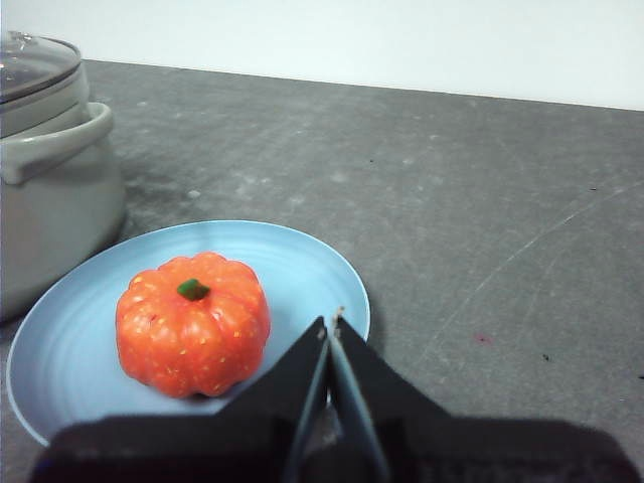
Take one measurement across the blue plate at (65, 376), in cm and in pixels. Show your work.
True span ≈ 20.0 cm
Edge pixels: (9, 354), (363, 288)
Span in the image = √((363 - 9)² + (354 - 288)²) = 360 px
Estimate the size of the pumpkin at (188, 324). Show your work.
True span ≈ 7.5 cm
Edge pixels: (116, 327), (268, 321)
Span in the image = √((268 - 116)² + (327 - 321)²) = 152 px
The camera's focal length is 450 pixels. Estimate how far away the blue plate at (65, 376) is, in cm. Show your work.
Depth = focal length × true span / span in the image = 450 × 20.0 / 360 = 25.0 cm
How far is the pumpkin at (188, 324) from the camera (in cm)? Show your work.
Depth = focal length × true span / span in the image = 450 × 7.5 / 152 = 22.2 cm
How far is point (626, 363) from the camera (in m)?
0.269
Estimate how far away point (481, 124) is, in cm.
59.7
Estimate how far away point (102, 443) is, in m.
0.052
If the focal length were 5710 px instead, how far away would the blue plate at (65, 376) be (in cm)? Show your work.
Depth = focal length × true span / span in the image = 5710 × 20.0 / 360 = 317.2 cm
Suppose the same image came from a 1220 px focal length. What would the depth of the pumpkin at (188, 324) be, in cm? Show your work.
Depth = focal length × true span / span in the image = 1220 × 7.5 / 152 = 60.2 cm
